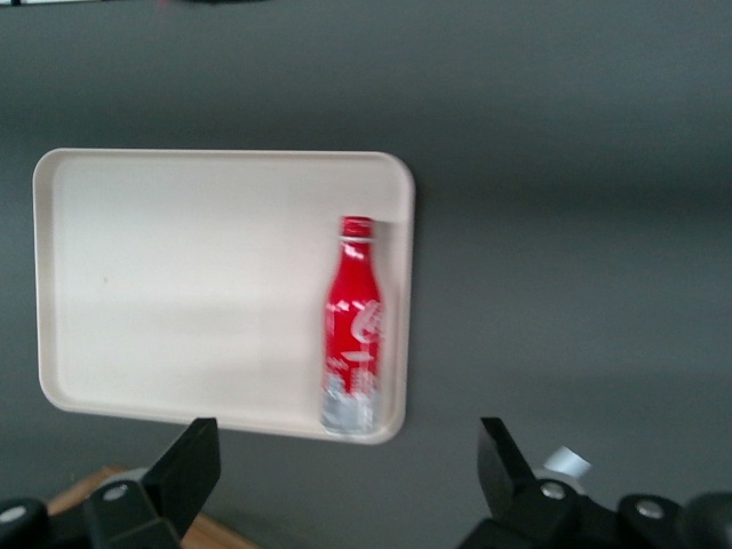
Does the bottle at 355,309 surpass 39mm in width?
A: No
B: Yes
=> B
